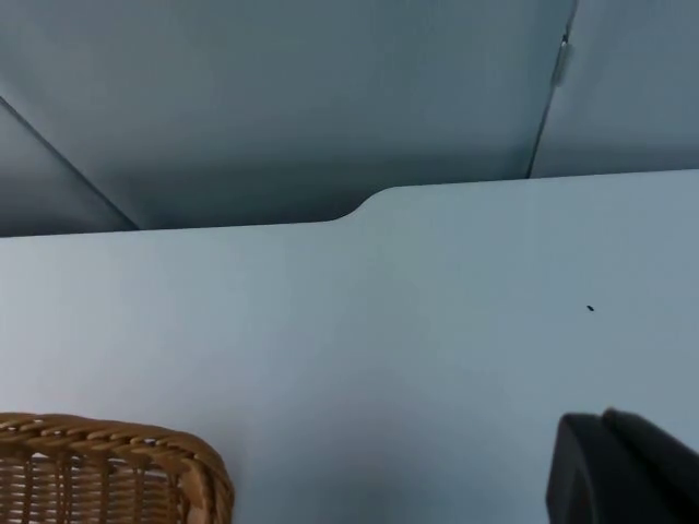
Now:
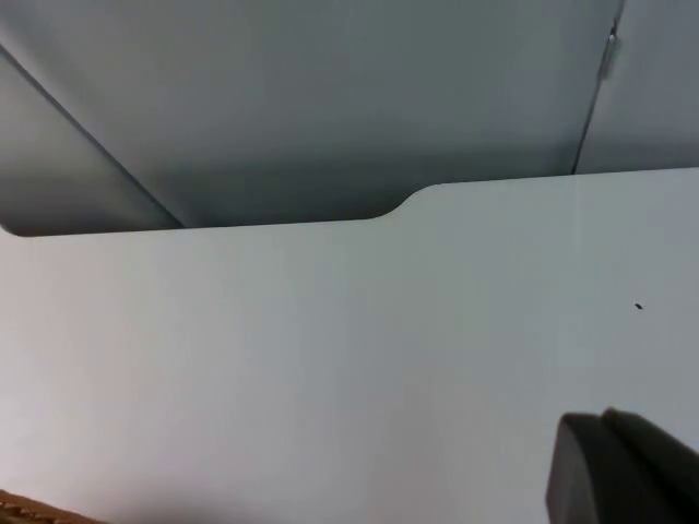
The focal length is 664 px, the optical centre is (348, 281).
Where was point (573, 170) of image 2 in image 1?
[528, 174]
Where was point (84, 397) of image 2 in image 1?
[33, 405]
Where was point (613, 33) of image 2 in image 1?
[565, 40]
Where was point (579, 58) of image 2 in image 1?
[532, 64]
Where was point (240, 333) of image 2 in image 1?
[196, 337]
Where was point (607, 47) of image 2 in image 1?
[560, 54]
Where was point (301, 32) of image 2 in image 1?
[256, 33]
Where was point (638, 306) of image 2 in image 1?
[590, 308]
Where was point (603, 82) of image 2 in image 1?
[556, 88]
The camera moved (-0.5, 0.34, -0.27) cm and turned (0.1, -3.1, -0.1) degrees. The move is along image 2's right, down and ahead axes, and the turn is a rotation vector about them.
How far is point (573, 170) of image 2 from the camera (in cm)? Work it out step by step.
Match in image 1: (528, 174)
Lens distortion: small
Without the rotation = (528, 174) rotated by (-0.1, 3.1, 0.1) degrees = (567, 174)
Shift in x = 567 − 573 = -6 px, too small to triangulate
Depth ≈ 59.8 cm
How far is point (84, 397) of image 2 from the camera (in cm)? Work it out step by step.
Match in image 1: (33, 405)
Lens distortion: small
Without the rotation = (33, 405) rotated by (-0.1, 3.1, 0.1) degrees = (76, 403)
Shift in x = 76 − 84 = -8 px, too small to triangulate
Depth ≈ 56.8 cm
